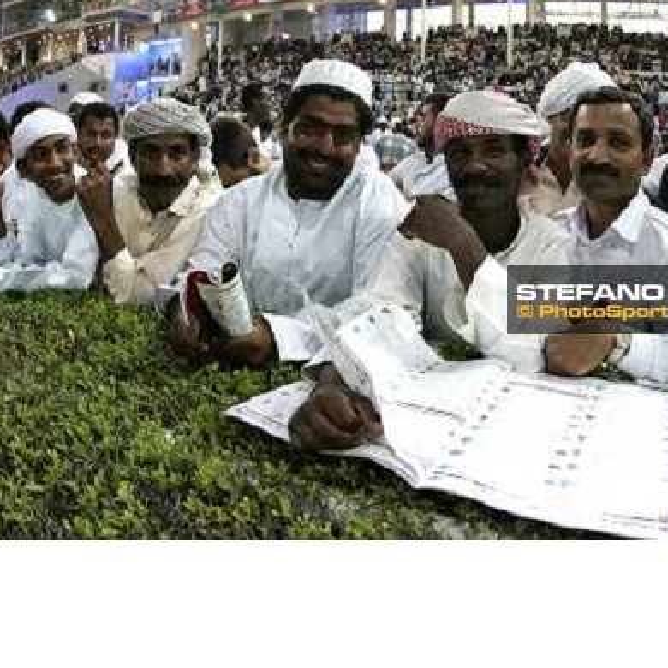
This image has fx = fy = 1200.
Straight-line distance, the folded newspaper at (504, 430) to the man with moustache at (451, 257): 312 millimeters.
